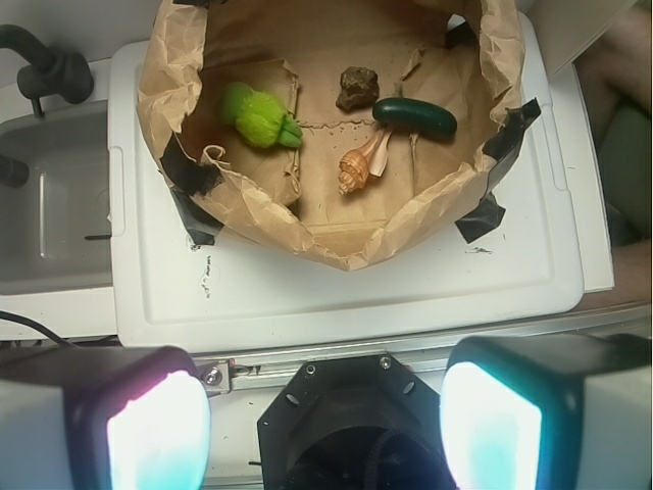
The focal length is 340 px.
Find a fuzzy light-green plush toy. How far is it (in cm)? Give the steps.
Position in the image: (259, 116)
Endpoints: (221, 100), (300, 139)
Apparent size = sqrt((300 - 221)^2 + (139 - 100)^2) = 88 px
Actual size: about 7.4 cm
Distance = focal length * actual size / apparent size = 340 * 7.4 / 88 = 28.6 cm
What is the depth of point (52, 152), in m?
0.36
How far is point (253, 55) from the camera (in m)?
0.30
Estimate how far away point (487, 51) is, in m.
0.19
